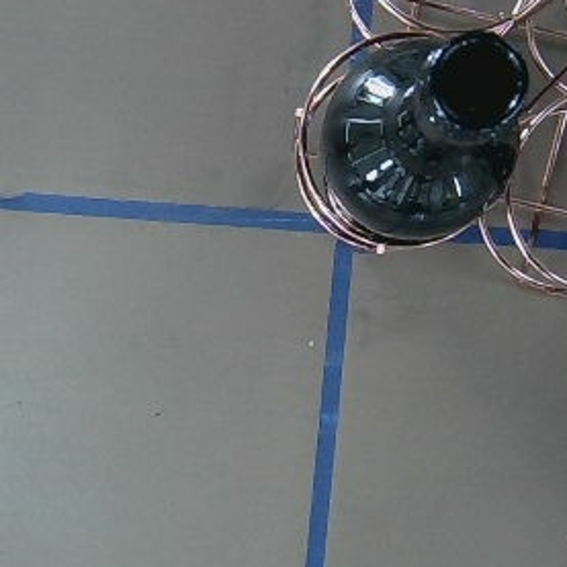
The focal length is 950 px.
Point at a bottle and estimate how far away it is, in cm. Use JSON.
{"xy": [422, 115], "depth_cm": 26.0}
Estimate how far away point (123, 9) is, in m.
0.499
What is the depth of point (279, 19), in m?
0.495
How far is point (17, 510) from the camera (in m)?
0.523
